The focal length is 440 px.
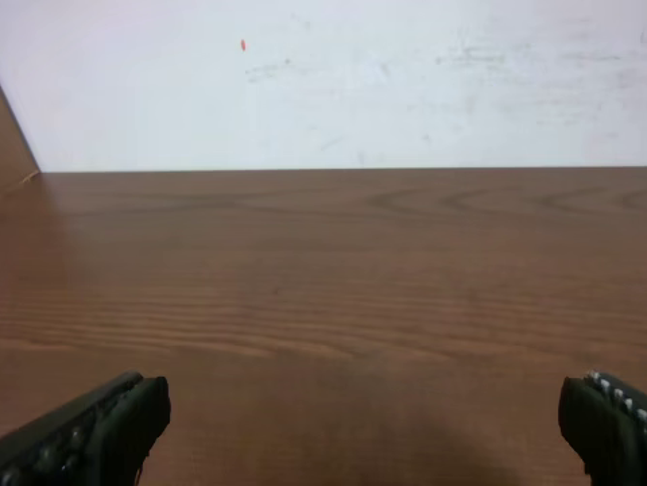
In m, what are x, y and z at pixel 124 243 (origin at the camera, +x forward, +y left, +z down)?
(0.500, 0.215, 0.001)

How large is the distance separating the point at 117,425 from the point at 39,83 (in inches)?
27.39

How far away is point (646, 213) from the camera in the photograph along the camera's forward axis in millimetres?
453

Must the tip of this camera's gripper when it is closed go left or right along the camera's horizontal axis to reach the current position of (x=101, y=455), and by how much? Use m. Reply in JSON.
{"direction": "left", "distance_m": 0.045}

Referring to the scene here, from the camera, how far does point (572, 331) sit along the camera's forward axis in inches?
12.63

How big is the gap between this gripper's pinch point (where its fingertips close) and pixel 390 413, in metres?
0.205

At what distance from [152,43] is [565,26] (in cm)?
50.5

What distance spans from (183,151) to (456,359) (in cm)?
49.7

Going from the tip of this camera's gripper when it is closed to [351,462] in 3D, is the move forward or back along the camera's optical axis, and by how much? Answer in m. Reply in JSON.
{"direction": "forward", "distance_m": 0.162}

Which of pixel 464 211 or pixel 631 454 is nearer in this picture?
pixel 631 454

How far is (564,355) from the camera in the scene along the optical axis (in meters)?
0.302

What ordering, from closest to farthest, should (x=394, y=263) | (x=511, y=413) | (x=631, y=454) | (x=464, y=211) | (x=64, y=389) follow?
(x=631, y=454), (x=511, y=413), (x=64, y=389), (x=394, y=263), (x=464, y=211)

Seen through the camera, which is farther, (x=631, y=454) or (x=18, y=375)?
(x=18, y=375)

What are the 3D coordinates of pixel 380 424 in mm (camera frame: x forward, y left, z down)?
(276, -37, 115)

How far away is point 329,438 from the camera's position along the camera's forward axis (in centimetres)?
27.2

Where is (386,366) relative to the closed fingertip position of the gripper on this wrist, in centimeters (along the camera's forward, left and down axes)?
(21.9, -3.7, 5.5)

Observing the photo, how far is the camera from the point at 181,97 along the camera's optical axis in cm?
60.6

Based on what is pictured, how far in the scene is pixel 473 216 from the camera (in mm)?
482

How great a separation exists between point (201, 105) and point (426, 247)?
1.210 feet

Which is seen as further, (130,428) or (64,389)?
(64,389)

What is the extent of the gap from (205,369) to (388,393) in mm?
136

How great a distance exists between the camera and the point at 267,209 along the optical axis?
1.766 feet

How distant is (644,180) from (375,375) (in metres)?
0.461

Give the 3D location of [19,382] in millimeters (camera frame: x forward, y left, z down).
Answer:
(342, 222, 102)

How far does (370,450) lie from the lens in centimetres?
26.2

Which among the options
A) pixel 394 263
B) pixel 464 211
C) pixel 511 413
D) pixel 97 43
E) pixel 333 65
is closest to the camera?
pixel 511 413

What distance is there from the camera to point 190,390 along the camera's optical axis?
316 millimetres
